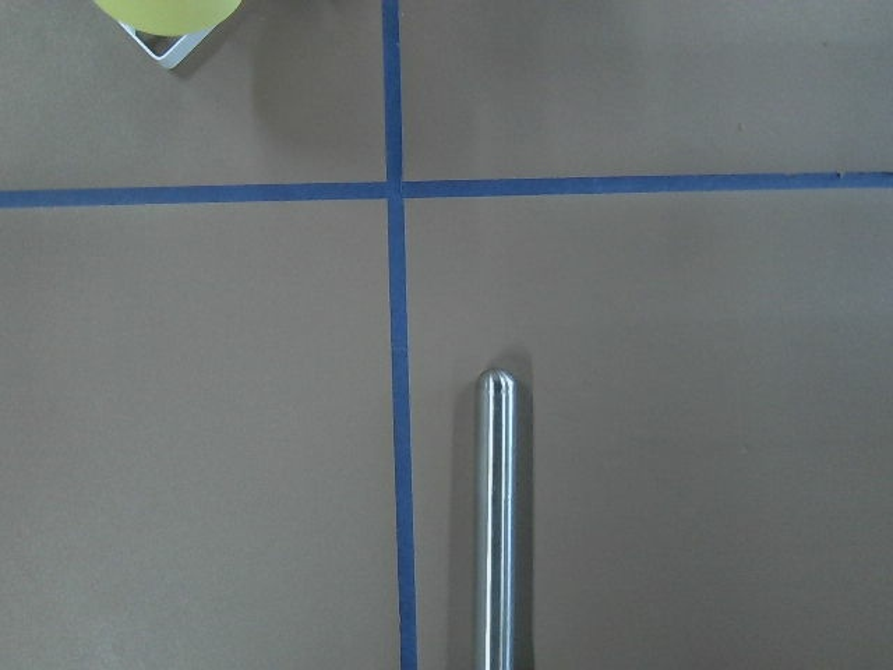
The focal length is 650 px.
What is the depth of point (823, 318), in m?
0.389
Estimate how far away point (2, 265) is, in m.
0.375
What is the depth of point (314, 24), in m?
0.378
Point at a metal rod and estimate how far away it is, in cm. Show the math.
Pixel: (497, 390)
Edges: (477, 519), (515, 520)
Size in the image = √((515 - 477)² + (520 - 519)²) = 38 px
True size ≈ 2.2 cm
Distance = focal length × true size / size in the image = 650 × 2.2 / 38 = 37.6 cm
